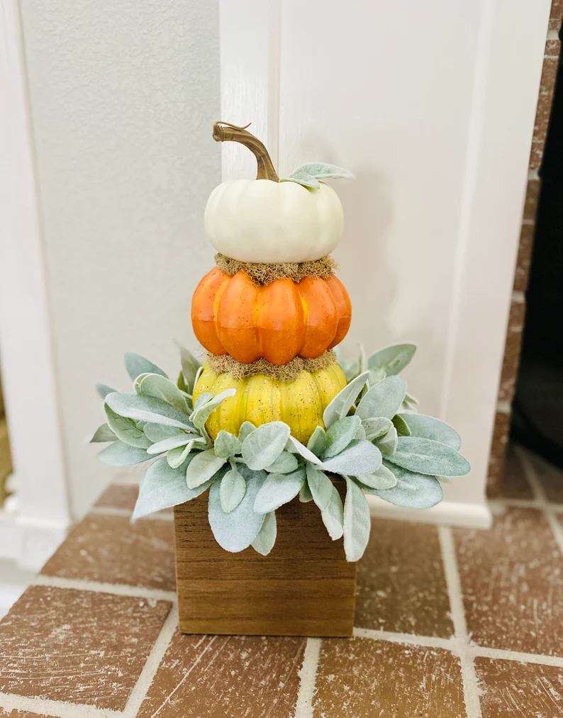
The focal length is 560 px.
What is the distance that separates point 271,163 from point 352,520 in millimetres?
351

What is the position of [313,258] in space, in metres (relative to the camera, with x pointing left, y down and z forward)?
(-0.03, -0.10, 0.56)

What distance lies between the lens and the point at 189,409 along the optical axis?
61cm

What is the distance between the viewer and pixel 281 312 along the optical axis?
528mm

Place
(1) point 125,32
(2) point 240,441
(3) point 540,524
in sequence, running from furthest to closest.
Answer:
1. (3) point 540,524
2. (1) point 125,32
3. (2) point 240,441

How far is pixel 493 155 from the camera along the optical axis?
2.20 ft

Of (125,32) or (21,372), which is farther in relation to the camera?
(21,372)

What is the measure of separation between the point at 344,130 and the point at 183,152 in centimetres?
21

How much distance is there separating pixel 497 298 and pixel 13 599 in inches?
38.7

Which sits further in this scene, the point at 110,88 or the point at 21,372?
the point at 21,372

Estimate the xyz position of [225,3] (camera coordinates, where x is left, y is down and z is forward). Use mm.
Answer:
(62, -396, 627)

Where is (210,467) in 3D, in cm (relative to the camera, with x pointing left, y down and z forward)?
(7, 10, 53)

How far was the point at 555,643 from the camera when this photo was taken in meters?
0.63

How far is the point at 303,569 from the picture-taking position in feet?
1.94

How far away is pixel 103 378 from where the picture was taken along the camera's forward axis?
0.87m

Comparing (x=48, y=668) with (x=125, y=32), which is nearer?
(x=48, y=668)

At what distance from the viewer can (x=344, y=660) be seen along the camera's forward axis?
1.96ft

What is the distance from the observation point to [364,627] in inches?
25.3

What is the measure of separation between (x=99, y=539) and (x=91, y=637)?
19cm

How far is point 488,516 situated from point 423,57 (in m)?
0.62

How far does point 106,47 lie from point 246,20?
0.20m

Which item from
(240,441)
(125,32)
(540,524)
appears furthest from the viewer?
(540,524)

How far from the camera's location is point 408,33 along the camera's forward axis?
64 cm
